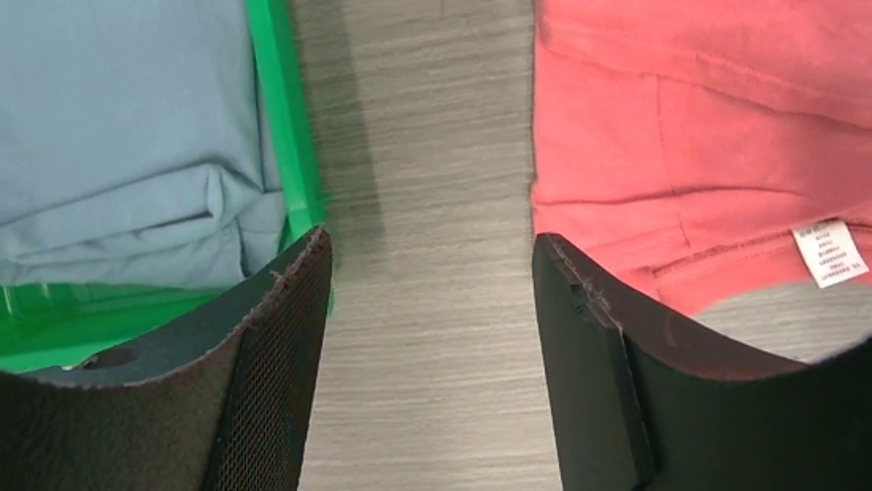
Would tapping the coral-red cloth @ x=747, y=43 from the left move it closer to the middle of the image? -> no
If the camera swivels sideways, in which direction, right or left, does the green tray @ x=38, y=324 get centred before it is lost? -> left
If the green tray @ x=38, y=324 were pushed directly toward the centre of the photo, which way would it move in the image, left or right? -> right
